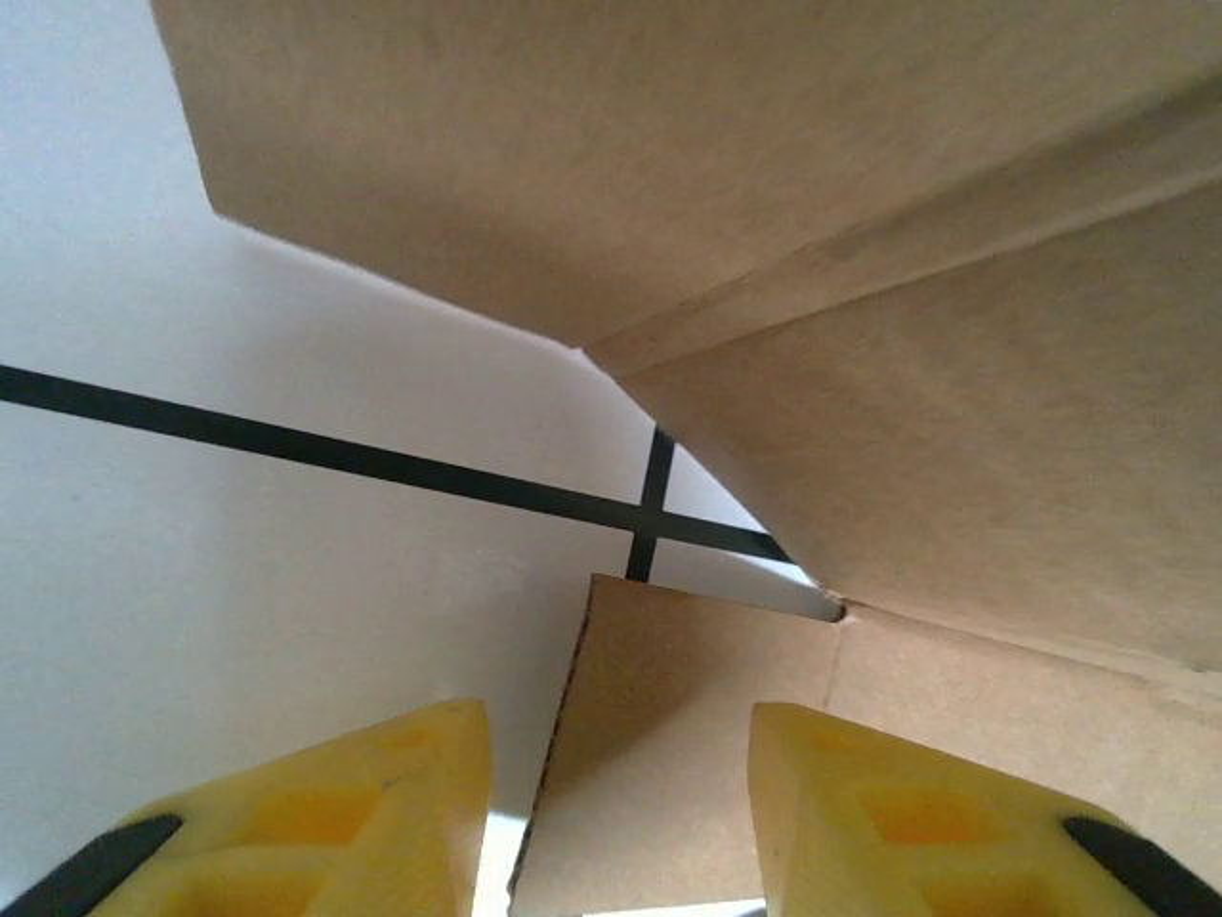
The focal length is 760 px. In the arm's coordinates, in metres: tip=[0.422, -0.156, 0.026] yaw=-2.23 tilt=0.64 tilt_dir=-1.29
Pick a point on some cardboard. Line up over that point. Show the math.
Cardboard: at (642, 826)
Spot straight below the gripper: (571, 703)
Gap right in the picture ≈ 0.012 m
Gap up in the picture ≈ -0.020 m
Picture right, in the arm's axes = (cos(yaw), sin(yaw)) = (cos(-2.23), sin(-2.23)) = (-0.612, -0.790)
Picture up, in the arm's axes = (-sin(yaw), cos(yaw)) = (0.790, -0.612)
Move = gap right × picture right + gap up × picture up = 0.012 × (-0.612, -0.790) + (-0.020) × (0.790, -0.612) = (-0.023, 0.003) m
New position = tip + move = (0.422, -0.156) + (-0.023, 0.003) = (0.399, -0.153) m
Length of the move = √((-0.023)² + 0.003²) = 0.023 m
Lined up before moving (within 0.02 m)? 0.023 ≥ 0.02, so no
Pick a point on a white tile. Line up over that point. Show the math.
White tile: at (218, 610)
Spot straight below the gripper: (571, 703)
Gap right in the picture ≈ -0.046 m
Gap up in the picture ≈ 0.016 m
Picture right, in the arm's axes = (cos(yaw), sin(yaw)) = (cos(-2.23), sin(-2.23)) = (-0.612, -0.790)
Picture up, in the arm's axes = (-sin(yaw), cos(yaw)) = (0.790, -0.612)
Move = gap right × picture right + gap up × picture up = -0.046 × (-0.612, -0.790) + 0.016 × (0.790, -0.612) = (0.041, 0.027) m
New position = tip + move = (0.422, -0.156) + (0.041, 0.027) = (0.463, -0.129) m
Length of the move = √(0.041² + 0.027²) = 0.049 m
Lined up before moving (within 0.02 m)? 0.049 ≥ 0.02, so no
